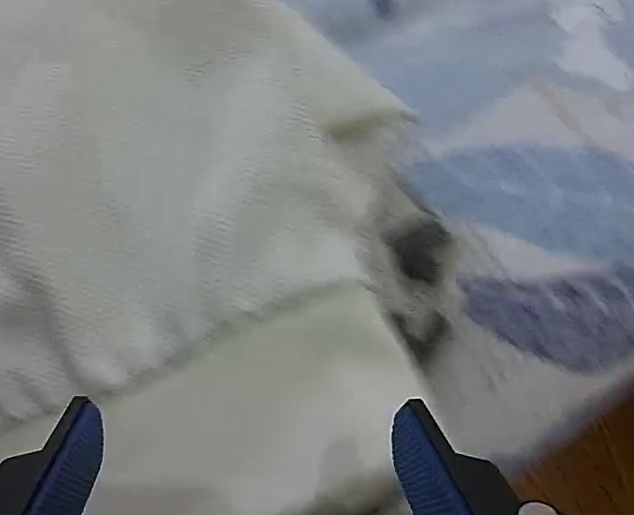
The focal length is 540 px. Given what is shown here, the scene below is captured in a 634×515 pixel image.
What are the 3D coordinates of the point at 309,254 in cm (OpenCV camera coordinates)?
(-0.3, -0.1, 19.7)

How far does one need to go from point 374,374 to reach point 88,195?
117mm

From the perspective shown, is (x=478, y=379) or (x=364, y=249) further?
(x=478, y=379)

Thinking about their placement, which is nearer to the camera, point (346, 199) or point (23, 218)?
point (23, 218)

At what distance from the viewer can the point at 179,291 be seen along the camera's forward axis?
0.18 metres

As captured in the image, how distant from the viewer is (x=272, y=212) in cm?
19.5

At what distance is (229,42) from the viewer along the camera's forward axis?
193mm

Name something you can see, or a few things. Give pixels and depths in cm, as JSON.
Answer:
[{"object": "bed", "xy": [597, 67], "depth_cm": 37.9}]

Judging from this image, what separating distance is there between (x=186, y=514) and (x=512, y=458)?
7.26 inches

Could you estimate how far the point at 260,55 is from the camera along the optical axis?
197mm

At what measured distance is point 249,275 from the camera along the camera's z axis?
0.19m

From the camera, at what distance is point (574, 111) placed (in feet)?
1.17

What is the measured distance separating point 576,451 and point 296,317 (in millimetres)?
728

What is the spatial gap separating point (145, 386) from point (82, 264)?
4.8 cm

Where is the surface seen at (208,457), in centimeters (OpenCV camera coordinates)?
(-3.4, 6.5, 16.6)

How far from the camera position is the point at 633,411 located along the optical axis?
0.75 meters

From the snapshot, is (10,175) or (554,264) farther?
(554,264)

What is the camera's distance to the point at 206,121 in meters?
0.19
